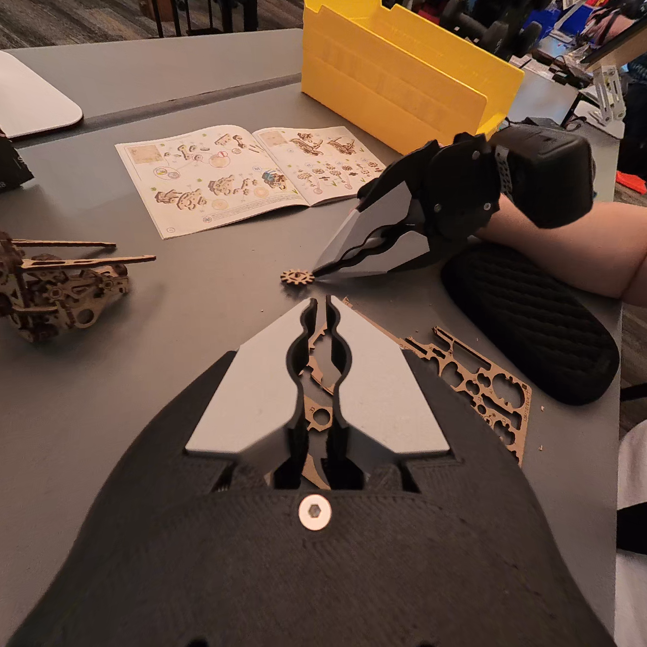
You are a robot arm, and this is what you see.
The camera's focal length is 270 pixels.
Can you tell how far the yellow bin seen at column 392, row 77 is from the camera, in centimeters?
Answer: 34.9
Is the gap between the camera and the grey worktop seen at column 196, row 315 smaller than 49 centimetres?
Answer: yes
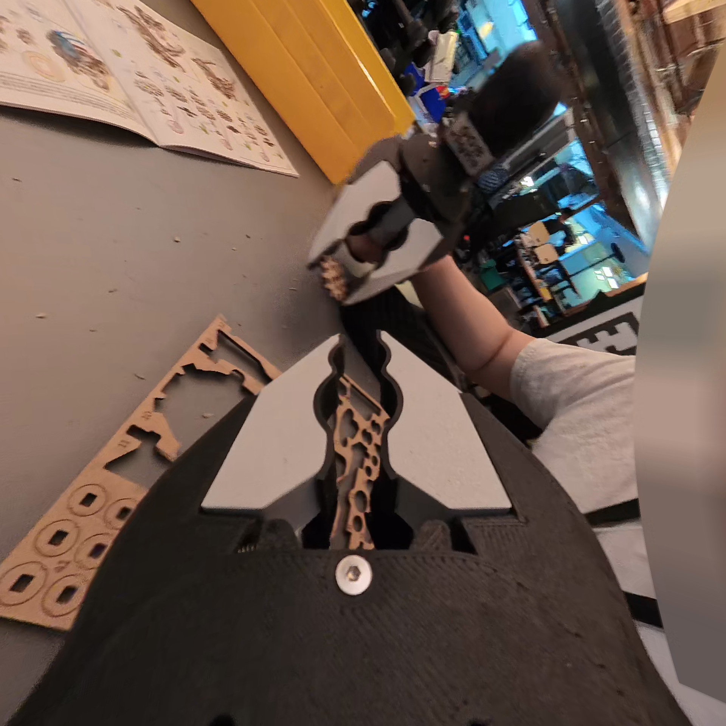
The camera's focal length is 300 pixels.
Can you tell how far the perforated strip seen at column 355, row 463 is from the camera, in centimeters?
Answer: 21.4
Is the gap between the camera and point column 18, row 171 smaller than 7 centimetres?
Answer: no
